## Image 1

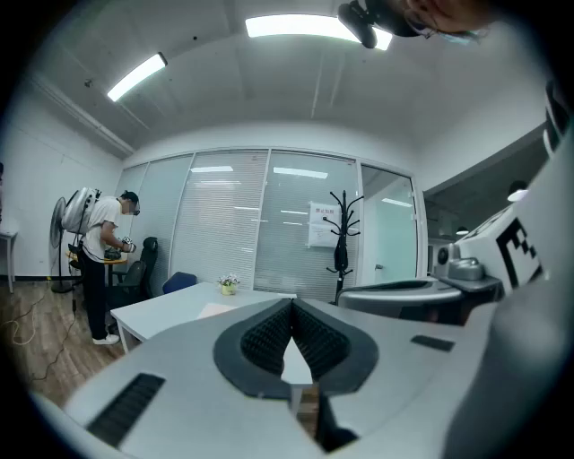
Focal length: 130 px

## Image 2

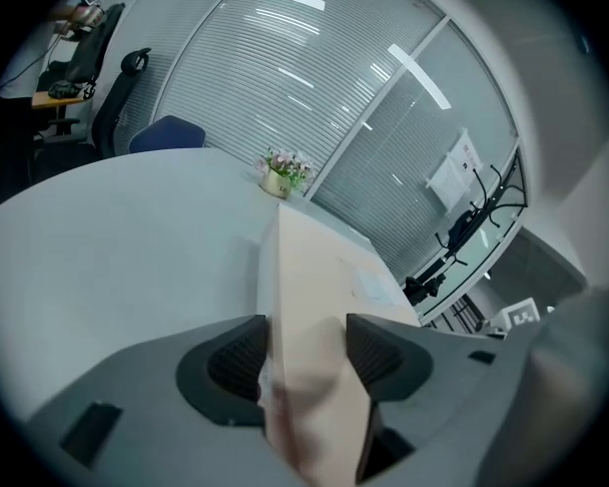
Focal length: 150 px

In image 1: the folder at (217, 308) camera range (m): 0.65
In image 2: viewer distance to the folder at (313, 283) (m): 0.12
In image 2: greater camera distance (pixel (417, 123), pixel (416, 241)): pixel (416, 241)
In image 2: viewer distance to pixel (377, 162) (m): 0.69
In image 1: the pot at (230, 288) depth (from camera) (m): 1.03
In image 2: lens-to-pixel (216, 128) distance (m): 0.59
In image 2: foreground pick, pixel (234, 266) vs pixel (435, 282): pixel (234, 266)
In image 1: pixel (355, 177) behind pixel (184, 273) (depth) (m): 0.24
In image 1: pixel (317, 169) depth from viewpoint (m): 1.46
